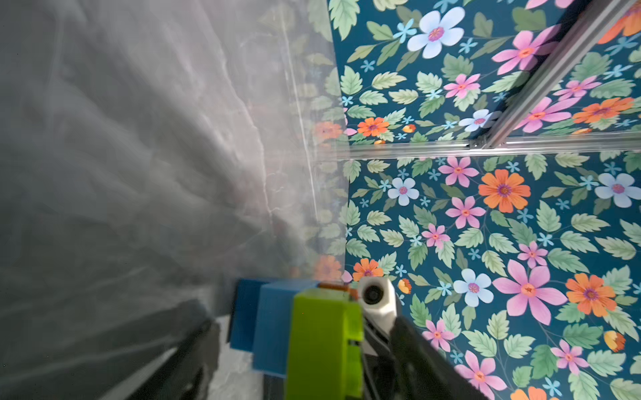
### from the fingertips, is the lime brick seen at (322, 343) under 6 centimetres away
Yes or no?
Yes.

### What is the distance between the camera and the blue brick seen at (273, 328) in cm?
Approximately 9.2 centimetres.

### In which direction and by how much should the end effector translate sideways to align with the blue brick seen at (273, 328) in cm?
Approximately 1.5 centimetres to the left.

